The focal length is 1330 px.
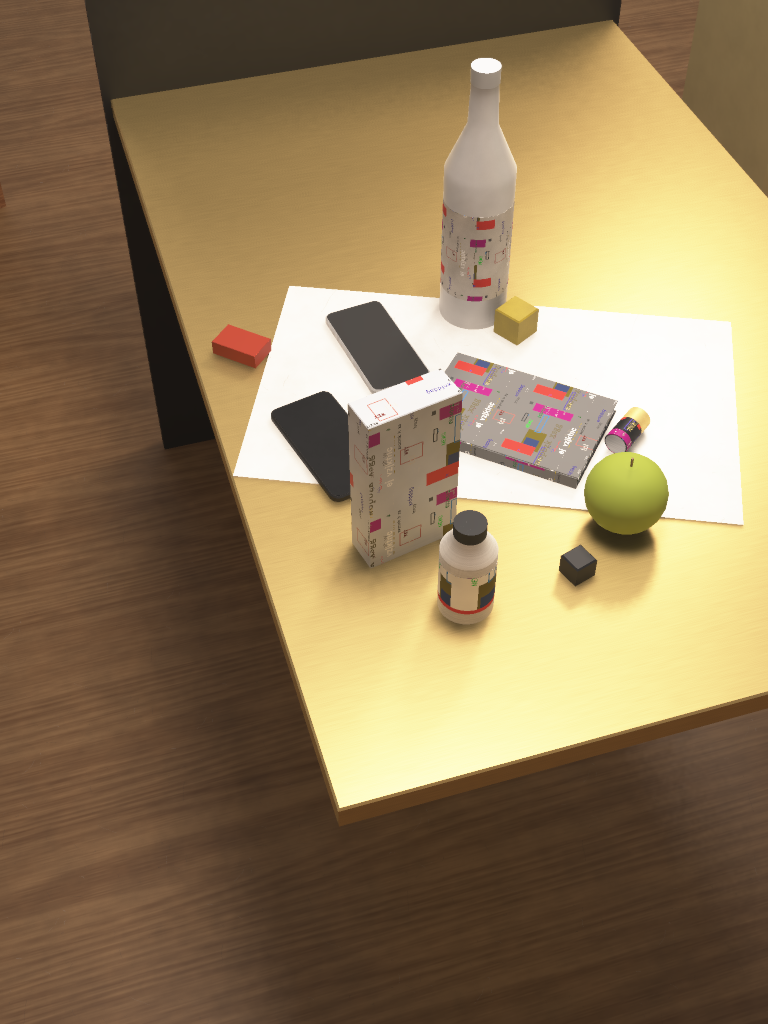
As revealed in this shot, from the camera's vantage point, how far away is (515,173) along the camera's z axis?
137.8cm

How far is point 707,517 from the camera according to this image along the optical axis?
1.303 m

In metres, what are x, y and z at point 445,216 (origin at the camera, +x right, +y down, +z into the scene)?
(0.065, -0.314, 1.416)

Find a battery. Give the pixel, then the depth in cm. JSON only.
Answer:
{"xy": [627, 430], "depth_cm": 135.1}

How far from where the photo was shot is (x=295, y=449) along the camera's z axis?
1361mm

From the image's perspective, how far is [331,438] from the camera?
4.491ft

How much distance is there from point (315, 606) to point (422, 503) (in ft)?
0.452

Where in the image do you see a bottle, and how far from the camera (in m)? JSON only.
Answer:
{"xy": [477, 209], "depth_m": 1.381}

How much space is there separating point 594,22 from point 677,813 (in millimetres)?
1159

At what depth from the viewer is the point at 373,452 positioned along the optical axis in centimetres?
115.2

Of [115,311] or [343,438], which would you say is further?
[115,311]

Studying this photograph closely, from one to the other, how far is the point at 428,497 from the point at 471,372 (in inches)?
9.51

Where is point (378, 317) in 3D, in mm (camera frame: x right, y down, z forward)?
(-6, -219, 1501)

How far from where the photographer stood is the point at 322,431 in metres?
1.376

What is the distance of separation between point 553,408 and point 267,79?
0.777 meters

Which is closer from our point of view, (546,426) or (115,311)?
(546,426)

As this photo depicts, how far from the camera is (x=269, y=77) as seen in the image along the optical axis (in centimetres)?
187.8

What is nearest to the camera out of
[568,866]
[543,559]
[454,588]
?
[454,588]

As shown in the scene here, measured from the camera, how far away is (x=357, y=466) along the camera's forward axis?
1.188 meters
